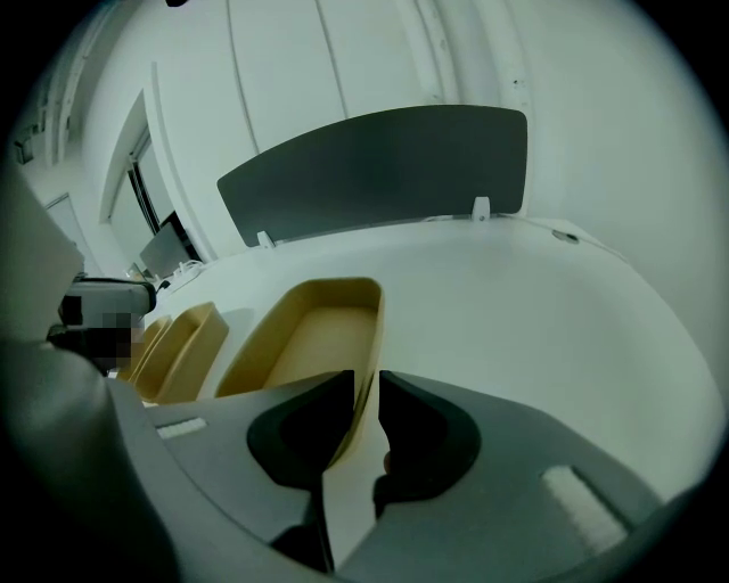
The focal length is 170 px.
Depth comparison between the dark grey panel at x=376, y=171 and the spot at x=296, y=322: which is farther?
Of the dark grey panel at x=376, y=171 and the spot at x=296, y=322, the one sitting further away is the dark grey panel at x=376, y=171.

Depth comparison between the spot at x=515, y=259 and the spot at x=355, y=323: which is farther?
Of the spot at x=515, y=259 and the spot at x=355, y=323, the one sitting further away is the spot at x=515, y=259.

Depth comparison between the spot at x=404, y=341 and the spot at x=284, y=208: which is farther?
Of the spot at x=404, y=341 and the spot at x=284, y=208, the one sitting further away is the spot at x=284, y=208.

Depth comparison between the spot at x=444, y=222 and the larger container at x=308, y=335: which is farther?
Of the spot at x=444, y=222 and the larger container at x=308, y=335, the one sitting further away is the spot at x=444, y=222.

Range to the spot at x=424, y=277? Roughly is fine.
As far as I can tell, the spot at x=424, y=277 is 231 mm from the camera.

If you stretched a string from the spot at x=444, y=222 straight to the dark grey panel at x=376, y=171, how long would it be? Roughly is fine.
Going straight from the spot at x=444, y=222 to the dark grey panel at x=376, y=171 covers 195 mm.

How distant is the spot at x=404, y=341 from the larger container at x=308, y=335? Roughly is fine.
The larger container at x=308, y=335 and the spot at x=404, y=341 are 103 mm apart.

